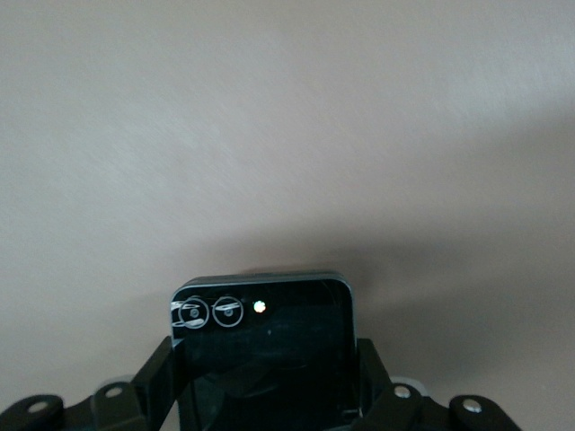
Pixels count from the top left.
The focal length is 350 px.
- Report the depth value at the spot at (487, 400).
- Somewhere near 10.1 cm.
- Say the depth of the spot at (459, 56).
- The depth is 19.5 cm.
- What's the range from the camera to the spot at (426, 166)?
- It's about 19.8 cm away.
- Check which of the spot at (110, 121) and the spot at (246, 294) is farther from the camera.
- I'd go with the spot at (110, 121).
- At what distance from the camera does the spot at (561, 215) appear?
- Somewhere near 20.4 cm.
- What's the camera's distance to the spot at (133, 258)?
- It's 18.8 cm away.
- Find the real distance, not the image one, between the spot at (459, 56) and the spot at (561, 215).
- Around 11.2 cm, point to point.
